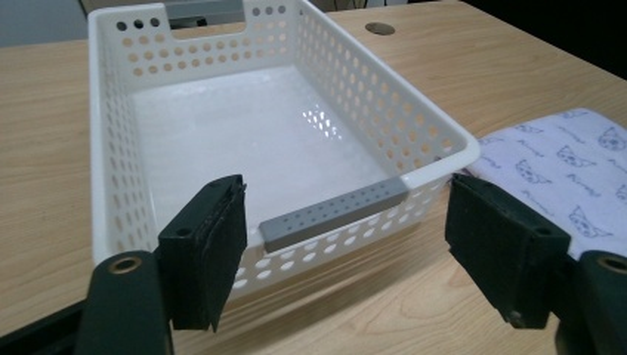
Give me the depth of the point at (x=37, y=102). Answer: 324mm
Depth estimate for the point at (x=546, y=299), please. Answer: 69mm
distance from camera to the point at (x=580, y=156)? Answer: 286mm
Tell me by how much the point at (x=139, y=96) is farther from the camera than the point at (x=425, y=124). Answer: 111mm
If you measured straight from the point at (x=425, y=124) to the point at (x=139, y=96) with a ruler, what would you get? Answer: 289mm
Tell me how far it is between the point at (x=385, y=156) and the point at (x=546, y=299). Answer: 215mm
